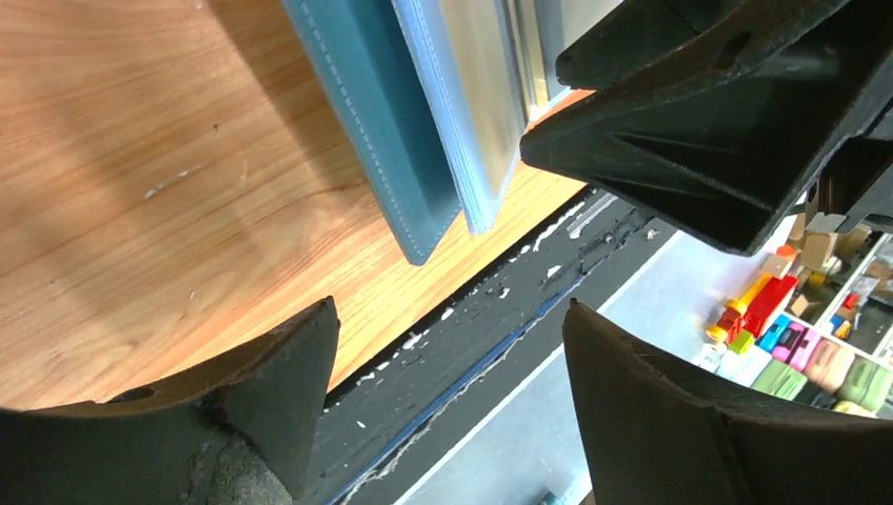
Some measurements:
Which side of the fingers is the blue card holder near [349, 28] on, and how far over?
1.0 inches left
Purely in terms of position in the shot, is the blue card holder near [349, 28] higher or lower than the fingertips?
higher
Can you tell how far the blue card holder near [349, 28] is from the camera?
4.3 inches
